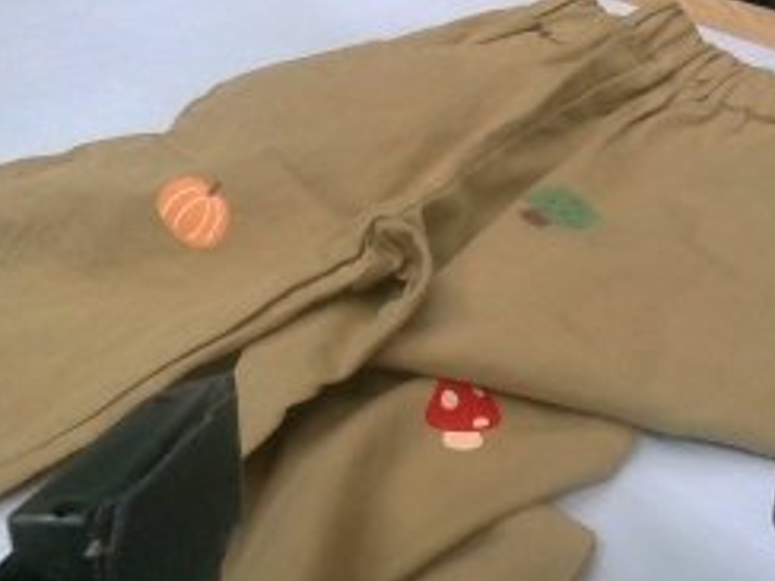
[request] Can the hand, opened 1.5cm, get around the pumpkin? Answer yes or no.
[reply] No
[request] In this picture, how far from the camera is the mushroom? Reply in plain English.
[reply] Somewhere near 21cm.
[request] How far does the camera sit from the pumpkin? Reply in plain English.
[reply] About 27cm.
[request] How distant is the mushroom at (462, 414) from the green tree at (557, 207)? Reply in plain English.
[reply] About 10cm apart.
